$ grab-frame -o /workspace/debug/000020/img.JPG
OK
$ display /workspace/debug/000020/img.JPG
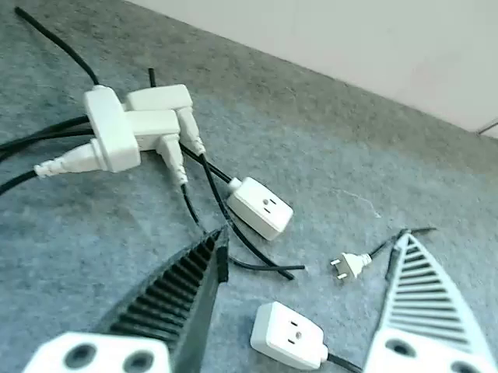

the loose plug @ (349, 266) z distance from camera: 29.0 centimeters
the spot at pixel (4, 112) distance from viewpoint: 24.1 centimeters
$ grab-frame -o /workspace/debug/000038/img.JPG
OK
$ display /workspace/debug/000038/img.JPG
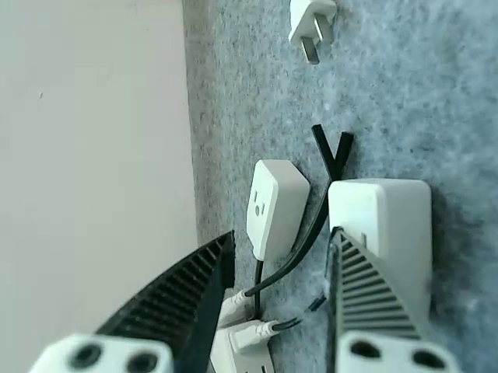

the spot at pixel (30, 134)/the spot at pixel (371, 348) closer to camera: the spot at pixel (371, 348)
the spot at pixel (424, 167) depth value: 10.8 centimeters
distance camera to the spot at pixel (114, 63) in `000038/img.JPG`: 39.6 centimeters
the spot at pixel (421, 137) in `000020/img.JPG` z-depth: 49.8 centimeters
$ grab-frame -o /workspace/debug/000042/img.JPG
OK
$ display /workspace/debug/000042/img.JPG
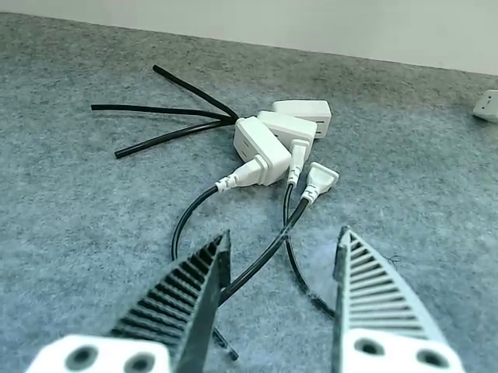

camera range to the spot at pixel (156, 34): 39.2 centimeters
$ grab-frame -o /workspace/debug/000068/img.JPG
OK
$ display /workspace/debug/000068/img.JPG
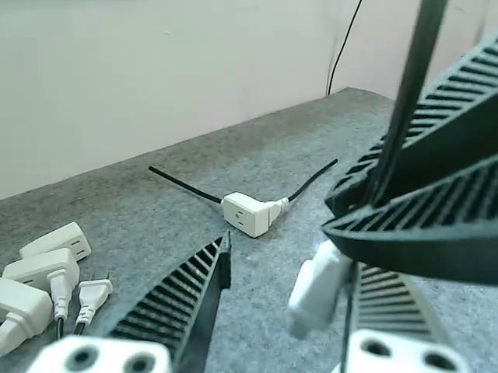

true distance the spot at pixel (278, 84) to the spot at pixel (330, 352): 47.6 centimeters
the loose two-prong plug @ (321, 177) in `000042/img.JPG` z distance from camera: 25.9 centimeters
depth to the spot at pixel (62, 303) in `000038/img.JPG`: 34.9 centimeters
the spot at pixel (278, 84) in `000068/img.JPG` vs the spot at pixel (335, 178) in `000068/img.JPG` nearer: the spot at pixel (335, 178) in `000068/img.JPG`
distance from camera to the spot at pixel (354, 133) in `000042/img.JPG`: 32.3 centimeters
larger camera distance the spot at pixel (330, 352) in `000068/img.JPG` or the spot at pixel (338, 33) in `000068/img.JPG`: the spot at pixel (338, 33) in `000068/img.JPG`
